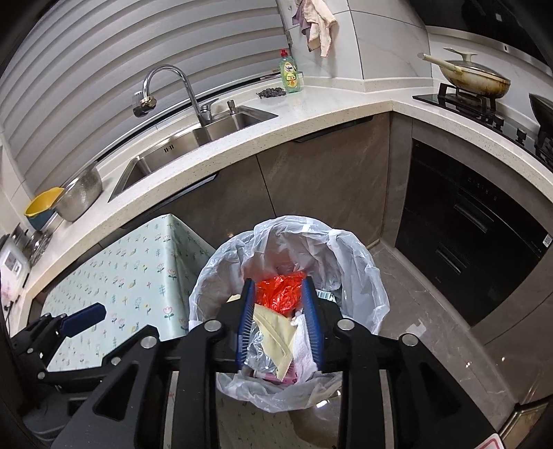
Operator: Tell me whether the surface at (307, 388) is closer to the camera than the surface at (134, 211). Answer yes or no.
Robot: Yes.
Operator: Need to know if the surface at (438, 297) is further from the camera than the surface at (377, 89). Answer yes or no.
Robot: Yes.
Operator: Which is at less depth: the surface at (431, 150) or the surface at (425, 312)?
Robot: The surface at (431, 150).
